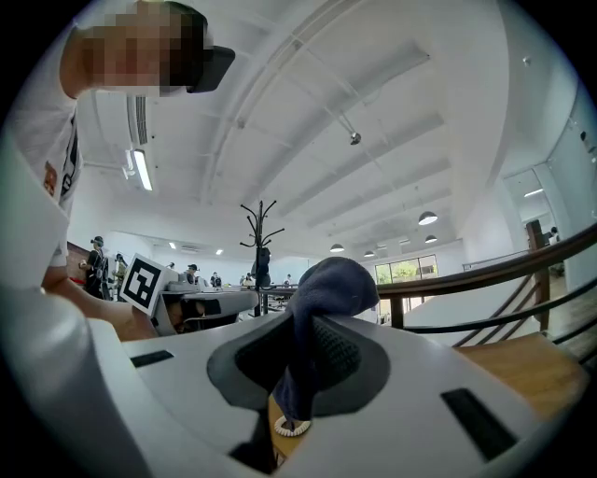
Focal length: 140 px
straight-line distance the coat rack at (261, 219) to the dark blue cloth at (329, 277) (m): 1.5
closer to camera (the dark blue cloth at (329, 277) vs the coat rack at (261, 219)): dark blue cloth
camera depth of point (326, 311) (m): 0.1
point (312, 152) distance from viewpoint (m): 3.5
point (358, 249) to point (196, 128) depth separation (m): 4.9
